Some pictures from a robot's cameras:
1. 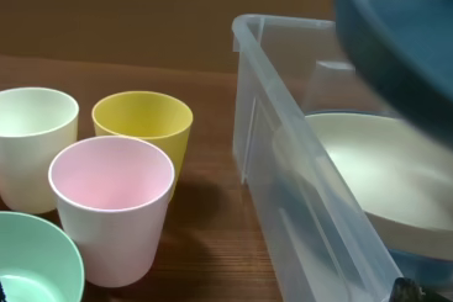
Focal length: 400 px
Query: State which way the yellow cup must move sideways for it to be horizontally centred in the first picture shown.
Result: Right.
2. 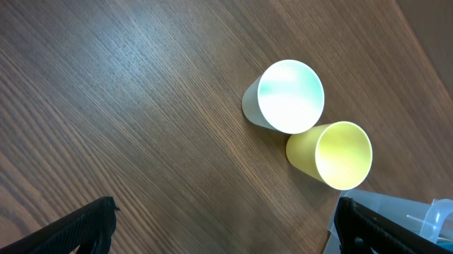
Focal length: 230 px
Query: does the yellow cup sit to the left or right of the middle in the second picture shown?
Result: Right.
